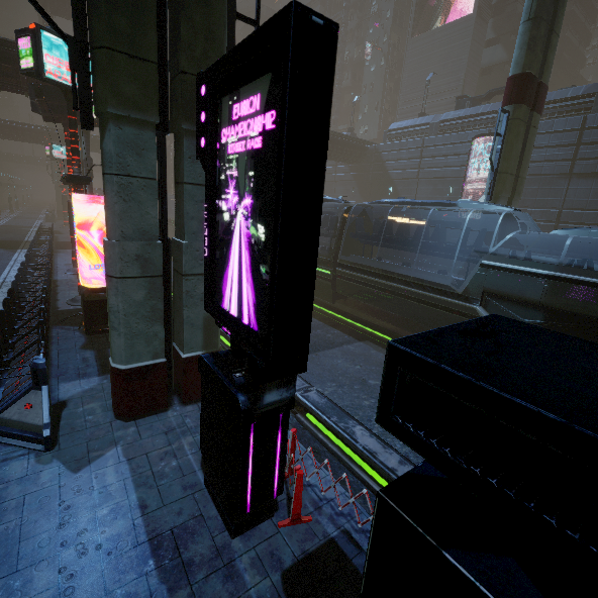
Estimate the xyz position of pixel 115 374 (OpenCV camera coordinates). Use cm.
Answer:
(-356, 146, 637)

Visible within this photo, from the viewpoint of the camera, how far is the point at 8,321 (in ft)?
31.5

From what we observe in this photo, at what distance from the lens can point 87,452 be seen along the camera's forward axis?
19.1 feet

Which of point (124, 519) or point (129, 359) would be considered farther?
point (129, 359)

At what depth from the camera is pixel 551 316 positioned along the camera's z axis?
8825 mm

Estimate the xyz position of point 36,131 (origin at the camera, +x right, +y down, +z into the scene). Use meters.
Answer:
(-33.69, -21.57, 41.45)

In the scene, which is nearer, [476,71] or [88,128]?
[88,128]

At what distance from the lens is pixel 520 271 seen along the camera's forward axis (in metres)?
9.20

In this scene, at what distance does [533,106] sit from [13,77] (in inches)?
1079

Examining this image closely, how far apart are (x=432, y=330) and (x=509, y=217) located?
51.4ft

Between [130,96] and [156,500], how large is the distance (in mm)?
6388

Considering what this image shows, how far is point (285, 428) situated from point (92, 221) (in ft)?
80.9

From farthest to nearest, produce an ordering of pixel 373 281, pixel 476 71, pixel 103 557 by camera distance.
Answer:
pixel 476 71
pixel 373 281
pixel 103 557

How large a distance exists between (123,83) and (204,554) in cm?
700

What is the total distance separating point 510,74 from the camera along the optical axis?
1246 centimetres

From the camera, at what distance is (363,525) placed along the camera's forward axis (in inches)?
191

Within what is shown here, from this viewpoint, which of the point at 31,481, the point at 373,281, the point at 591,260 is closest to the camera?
the point at 31,481

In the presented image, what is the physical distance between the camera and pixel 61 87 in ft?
35.9

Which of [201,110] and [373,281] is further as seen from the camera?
[373,281]

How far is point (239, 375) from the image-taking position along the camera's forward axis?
415 cm

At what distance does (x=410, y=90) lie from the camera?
42.4 metres

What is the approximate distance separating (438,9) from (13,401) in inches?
2620

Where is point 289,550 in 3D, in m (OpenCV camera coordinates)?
(-0.12, 3.38, 4.45)
